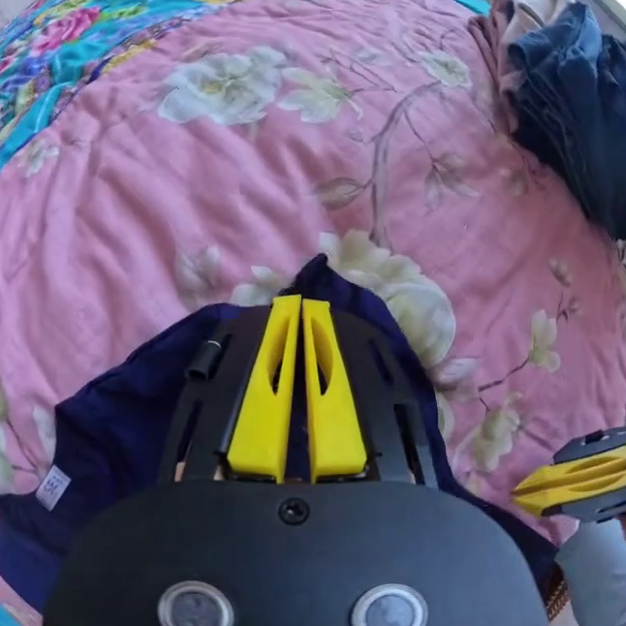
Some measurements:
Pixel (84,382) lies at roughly 159 millimeters from the camera.
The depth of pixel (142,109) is 180 millimeters.
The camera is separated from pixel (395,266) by 207 millimeters.
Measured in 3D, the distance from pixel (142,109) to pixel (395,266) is 275 millimeters.
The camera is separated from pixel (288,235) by 194 millimeters.
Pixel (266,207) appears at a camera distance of 192 millimeters.
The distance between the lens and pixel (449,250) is 215 millimeters.
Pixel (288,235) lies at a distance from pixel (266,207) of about 27 millimeters.
